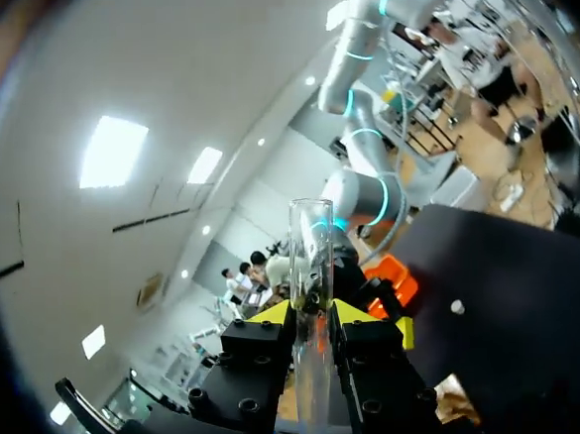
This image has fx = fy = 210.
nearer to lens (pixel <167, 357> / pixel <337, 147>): Pixel <167, 357>.
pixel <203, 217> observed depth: 4.09 m.
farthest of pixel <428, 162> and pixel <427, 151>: Pixel <427, 151>.
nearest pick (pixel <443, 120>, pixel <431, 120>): Pixel <431, 120>.
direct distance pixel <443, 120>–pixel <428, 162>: 1.53 m.
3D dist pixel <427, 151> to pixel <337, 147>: 2.76 m.
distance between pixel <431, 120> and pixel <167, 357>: 6.10 m.
